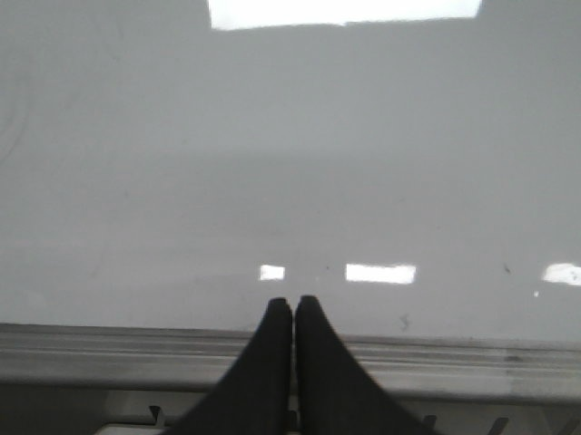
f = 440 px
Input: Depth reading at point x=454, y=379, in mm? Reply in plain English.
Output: Looks like 153 millimetres.
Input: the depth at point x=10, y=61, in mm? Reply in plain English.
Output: Estimated at 167 millimetres.
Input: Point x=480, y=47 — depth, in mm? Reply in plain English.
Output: 162 millimetres, roughly.
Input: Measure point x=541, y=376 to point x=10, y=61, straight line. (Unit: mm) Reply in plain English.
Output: Somewhere around 221 millimetres.
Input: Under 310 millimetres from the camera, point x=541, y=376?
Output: Yes.
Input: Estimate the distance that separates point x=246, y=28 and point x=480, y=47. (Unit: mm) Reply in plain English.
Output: Looks like 85 millimetres.
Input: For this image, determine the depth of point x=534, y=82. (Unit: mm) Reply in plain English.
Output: Roughly 161 millimetres from the viewpoint.
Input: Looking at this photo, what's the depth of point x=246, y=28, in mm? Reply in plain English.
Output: Estimated at 165 millimetres.
